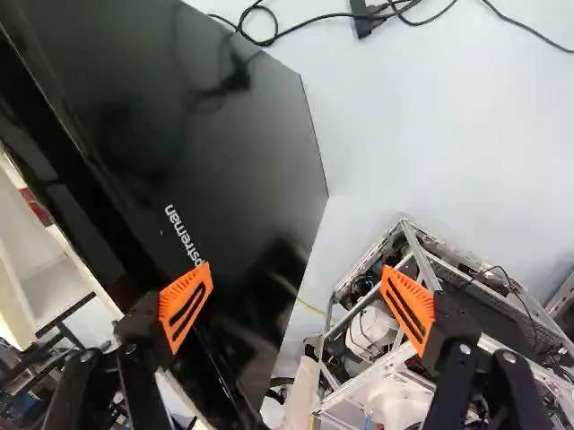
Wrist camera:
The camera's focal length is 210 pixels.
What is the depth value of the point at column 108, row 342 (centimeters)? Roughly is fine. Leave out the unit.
202
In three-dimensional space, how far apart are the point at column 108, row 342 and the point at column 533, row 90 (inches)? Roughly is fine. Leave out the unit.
129
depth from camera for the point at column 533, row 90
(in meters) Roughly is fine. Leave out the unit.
0.62
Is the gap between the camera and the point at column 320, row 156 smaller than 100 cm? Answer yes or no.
Yes
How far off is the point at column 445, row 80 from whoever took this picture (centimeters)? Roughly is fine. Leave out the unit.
67
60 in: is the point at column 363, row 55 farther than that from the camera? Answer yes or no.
No
